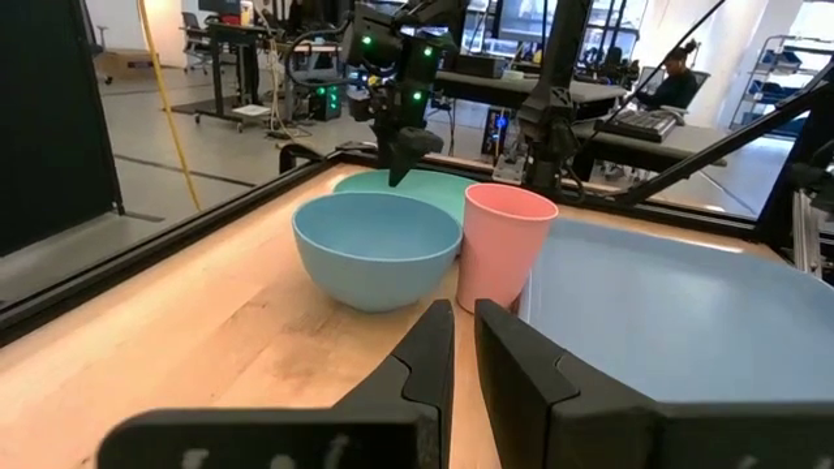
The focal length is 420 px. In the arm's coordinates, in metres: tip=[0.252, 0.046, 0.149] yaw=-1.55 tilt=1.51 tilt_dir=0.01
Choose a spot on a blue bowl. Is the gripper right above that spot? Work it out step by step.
Blue bowl: pixel (375, 248)
Where the gripper would land: below the picture
Error right in the picture ≈ -0.041 m
Error up in the picture ≈ 0.310 m
Picture right, in the arm's axes = (cos(yaw), sin(yaw)) = (cos(-1.55), sin(-1.55)) = (0.021, -1.000)
Picture up, in the arm's axes = (-sin(yaw), cos(yaw)) = (1.000, 0.021)
Move = error right × picture right + error up × picture up = -0.041 × (0.021, -1.000) + 0.310 × (1.000, 0.021) = (0.309, 0.048) m
Target = tip + move = (0.252, 0.046) + (0.309, 0.048) = (0.561, 0.094) m
Length of the move = √(0.309² + 0.048²) = 0.313 m
Lined up (within 0.02 m)? 0.313 ≥ 0.02, so no
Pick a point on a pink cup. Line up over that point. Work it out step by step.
Pink cup: pixel (507, 241)
Where the gripper would land: below the picture
Error right in the picture ≈ 0.073 m
Error up in the picture ≈ 0.231 m
Picture right, in the arm's axes = (cos(yaw), sin(yaw)) = (cos(-1.55), sin(-1.55)) = (0.021, -1.000)
Picture up, in the arm's axes = (-sin(yaw), cos(yaw)) = (1.000, 0.021)
Move = error right × picture right + error up × picture up = 0.073 × (0.021, -1.000) + 0.231 × (1.000, 0.021) = (0.233, -0.068) m
Target = tip + move = (0.252, 0.046) + (0.233, -0.068) = (0.485, -0.022) m
Length of the move = √(0.233² + (-0.068)²) = 0.243 m
Lined up before the move (within 0.02 m)? 0.243 ≥ 0.02, so no
